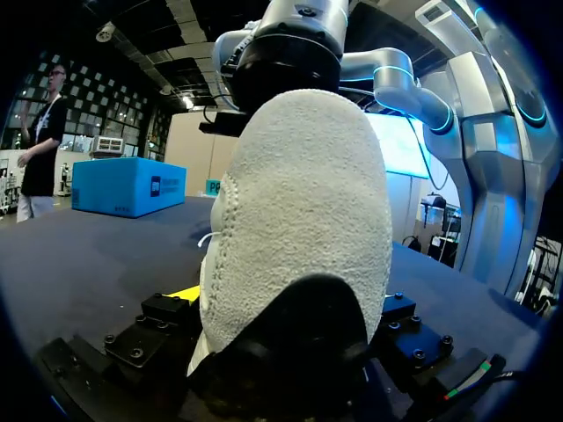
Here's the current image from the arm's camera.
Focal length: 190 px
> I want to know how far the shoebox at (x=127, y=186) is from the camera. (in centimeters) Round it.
32 cm
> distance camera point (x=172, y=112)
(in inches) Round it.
185 in
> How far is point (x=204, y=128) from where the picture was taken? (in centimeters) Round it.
15 cm
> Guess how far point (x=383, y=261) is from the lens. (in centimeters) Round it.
6 cm
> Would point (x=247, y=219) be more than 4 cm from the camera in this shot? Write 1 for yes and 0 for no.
1
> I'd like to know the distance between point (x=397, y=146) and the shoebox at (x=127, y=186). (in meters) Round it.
2.07 m
